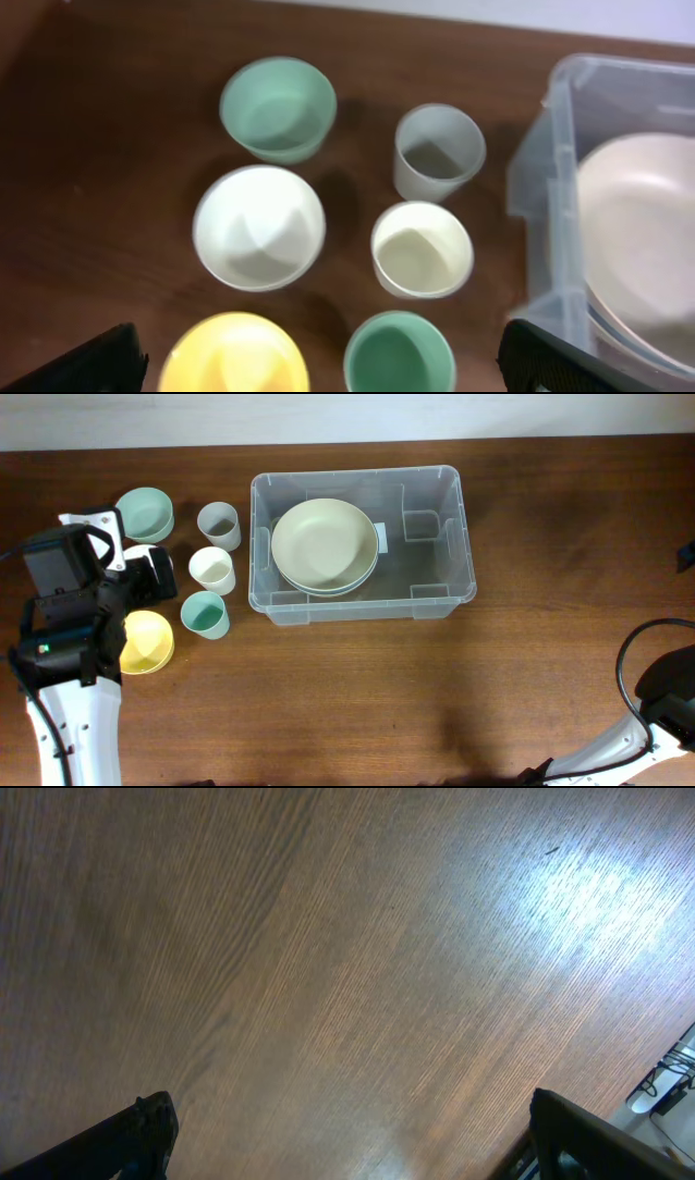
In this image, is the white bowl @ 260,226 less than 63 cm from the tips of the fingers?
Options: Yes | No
Yes

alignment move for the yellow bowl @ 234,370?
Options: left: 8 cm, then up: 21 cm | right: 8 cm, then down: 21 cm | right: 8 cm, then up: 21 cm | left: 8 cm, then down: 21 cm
left: 8 cm, then down: 21 cm

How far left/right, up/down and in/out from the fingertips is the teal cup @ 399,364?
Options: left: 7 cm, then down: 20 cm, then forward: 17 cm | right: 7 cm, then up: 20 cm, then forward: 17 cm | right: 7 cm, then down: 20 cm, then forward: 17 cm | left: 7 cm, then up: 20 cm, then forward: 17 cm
right: 7 cm, then down: 20 cm, then forward: 17 cm

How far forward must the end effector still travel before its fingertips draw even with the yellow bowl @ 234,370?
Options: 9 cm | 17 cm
17 cm

